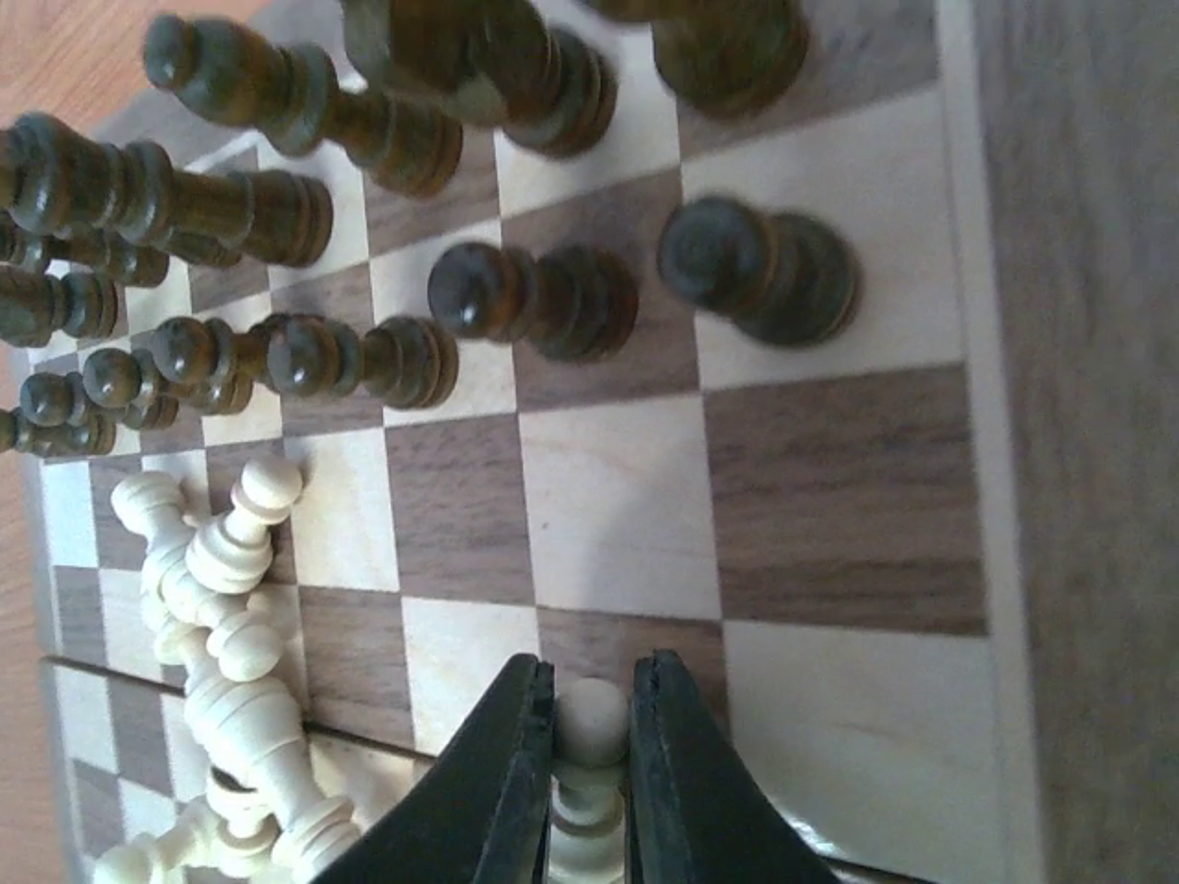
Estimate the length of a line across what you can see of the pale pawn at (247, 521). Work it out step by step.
Real size ~ 2.9 cm
Endpoints: (211, 588), (282, 459)
Size in the image = sqrt((282 - 211)**2 + (588 - 459)**2) = 147 px
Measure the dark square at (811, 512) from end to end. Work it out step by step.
Real size ~ 3.0 cm
Endpoints: (716, 521), (975, 499)
Size in the image = sqrt((975 - 716)**2 + (521 - 499)**2) = 260 px
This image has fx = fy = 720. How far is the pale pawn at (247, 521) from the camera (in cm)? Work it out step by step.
Depth = focal length * real size / size in the image = 720 * 2.9 / 147 = 14.2 cm
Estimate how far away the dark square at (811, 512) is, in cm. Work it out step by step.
Depth = focal length * real size / size in the image = 720 * 3.0 / 260 = 8.3 cm
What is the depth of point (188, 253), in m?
0.144
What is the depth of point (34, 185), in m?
0.096
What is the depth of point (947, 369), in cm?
7.7
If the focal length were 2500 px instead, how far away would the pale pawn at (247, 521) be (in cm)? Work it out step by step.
Depth = focal length * real size / size in the image = 2500 * 2.9 / 147 = 49.3 cm
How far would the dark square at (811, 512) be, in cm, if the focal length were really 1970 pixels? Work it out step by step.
Depth = focal length * real size / size in the image = 1970 * 3.0 / 260 = 22.7 cm
